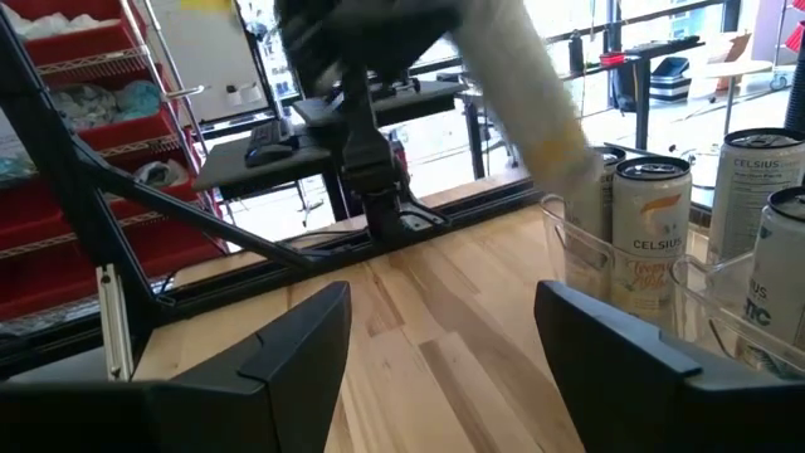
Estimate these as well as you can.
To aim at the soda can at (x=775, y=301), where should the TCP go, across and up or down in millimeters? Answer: right by 214 mm, down by 76 mm
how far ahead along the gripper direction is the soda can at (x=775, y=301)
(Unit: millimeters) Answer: about 122 mm
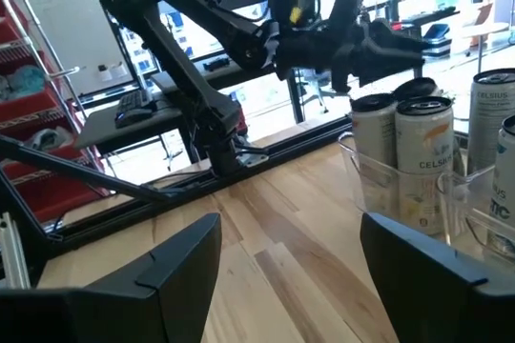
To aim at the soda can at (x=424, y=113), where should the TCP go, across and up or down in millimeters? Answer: right by 150 mm, up by 0 mm
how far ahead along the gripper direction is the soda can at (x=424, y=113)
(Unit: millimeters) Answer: about 220 mm
